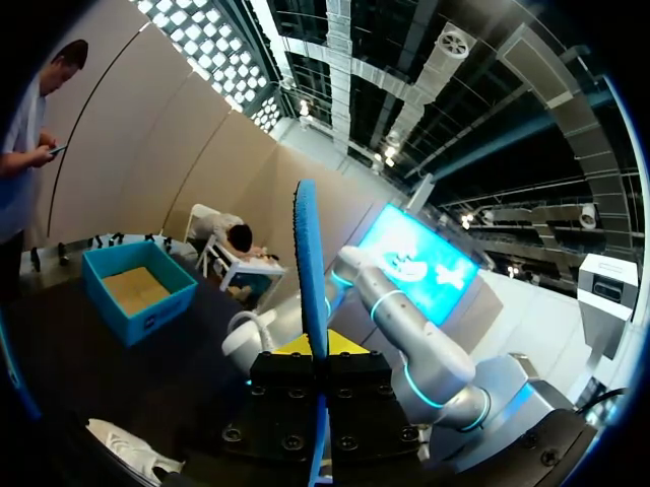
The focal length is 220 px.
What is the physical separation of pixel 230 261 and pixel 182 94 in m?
1.605

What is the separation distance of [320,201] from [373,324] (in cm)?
146.5

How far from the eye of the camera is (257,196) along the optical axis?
2.544 meters

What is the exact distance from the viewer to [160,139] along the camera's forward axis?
1.363 meters

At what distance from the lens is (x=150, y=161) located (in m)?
1.408

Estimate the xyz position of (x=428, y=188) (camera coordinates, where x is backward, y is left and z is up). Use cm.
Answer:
(-603.2, -330.3, 191.1)

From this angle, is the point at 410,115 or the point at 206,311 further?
the point at 410,115

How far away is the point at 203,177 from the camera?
2119 mm

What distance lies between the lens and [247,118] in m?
2.081

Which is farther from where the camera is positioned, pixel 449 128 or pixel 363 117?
pixel 363 117

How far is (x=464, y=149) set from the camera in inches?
158.67

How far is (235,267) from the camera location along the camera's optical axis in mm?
1548

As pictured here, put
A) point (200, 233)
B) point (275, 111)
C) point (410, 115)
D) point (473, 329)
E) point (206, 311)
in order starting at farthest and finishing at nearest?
point (275, 111) → point (410, 115) → point (473, 329) → point (200, 233) → point (206, 311)

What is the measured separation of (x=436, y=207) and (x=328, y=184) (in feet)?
21.995

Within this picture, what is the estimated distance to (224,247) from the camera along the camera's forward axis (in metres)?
1.659

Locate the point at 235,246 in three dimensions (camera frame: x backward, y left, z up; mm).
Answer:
(-1707, 744, 22)

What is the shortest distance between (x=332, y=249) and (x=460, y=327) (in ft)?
5.900
